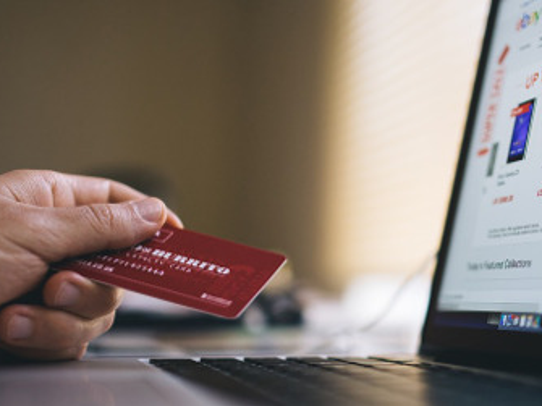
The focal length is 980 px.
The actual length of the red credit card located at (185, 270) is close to 8.2cm.
